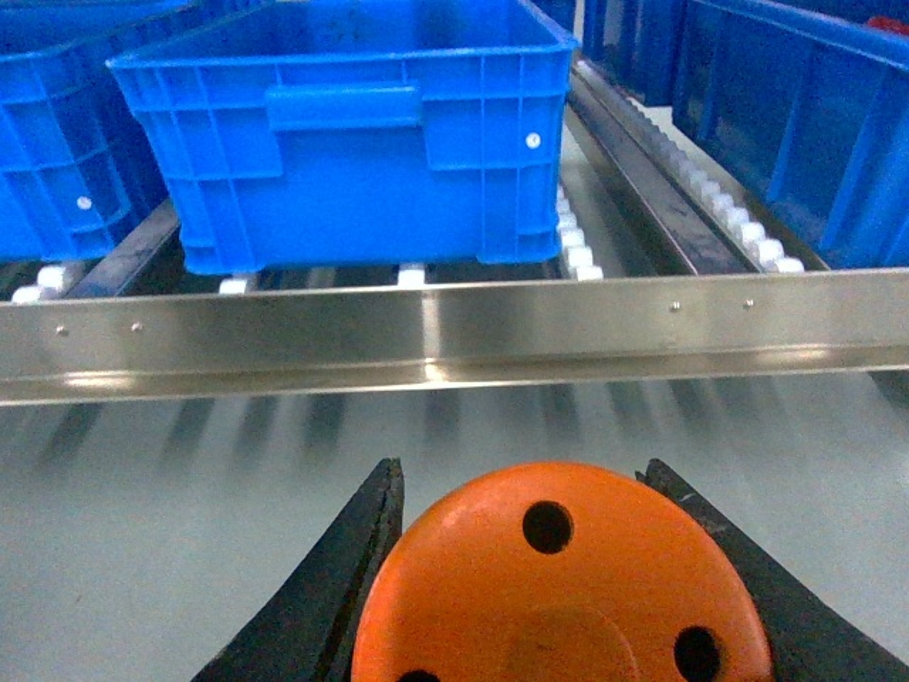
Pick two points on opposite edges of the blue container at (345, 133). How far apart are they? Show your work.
Physical span ≈ 29.9 cm
Edge pixels: (152, 141), (559, 125)
Span in the image = √((559 − 152)² + (141 − 125)²) = 407 px
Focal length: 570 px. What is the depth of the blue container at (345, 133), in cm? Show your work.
Distance from the camera = focal length × physical span / span in the image = 570 × 29.9 / 407 = 41.9 cm
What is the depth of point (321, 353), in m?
0.456
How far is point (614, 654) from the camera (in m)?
0.058
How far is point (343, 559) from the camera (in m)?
0.072
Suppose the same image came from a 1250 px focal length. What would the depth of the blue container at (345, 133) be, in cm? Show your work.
Distance from the camera = focal length × physical span / span in the image = 1250 × 29.9 / 407 = 91.8 cm
